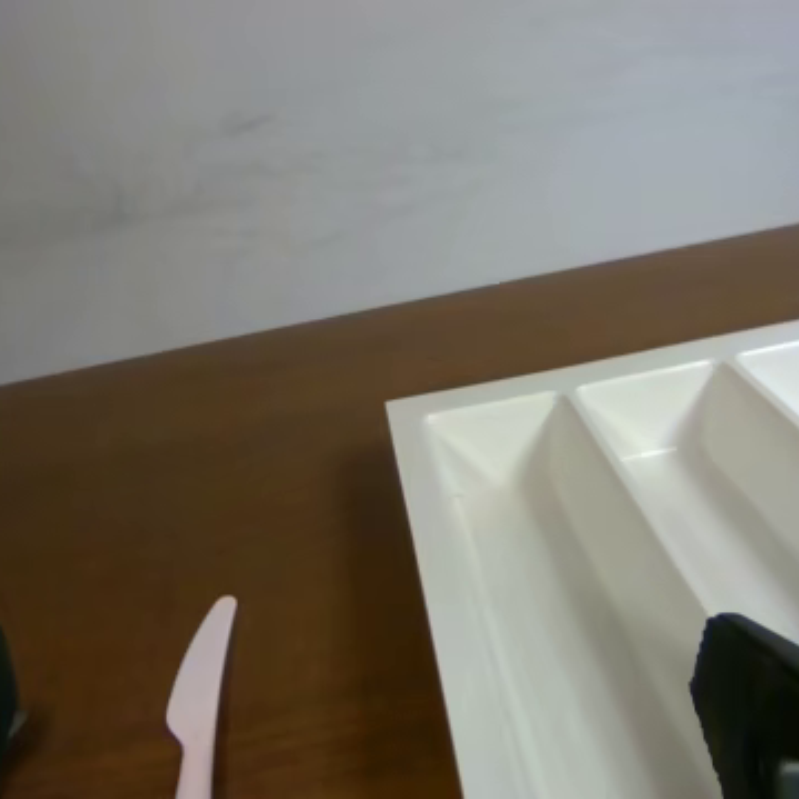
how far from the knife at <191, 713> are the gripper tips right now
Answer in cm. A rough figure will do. 24 centimeters from the fingertips.
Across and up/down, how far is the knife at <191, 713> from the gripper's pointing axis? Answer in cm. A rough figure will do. Shift 7 centimeters to the left and 18 centimeters down.
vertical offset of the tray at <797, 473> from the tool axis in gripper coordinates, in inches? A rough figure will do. The TCP, moving up or down in gripper coordinates to center on the tray at <797, 473>, needs to go 4 inches down.
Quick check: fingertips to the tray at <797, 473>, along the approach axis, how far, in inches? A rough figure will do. It's 8 inches.
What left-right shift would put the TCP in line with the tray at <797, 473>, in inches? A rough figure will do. From here, 8 inches to the right.
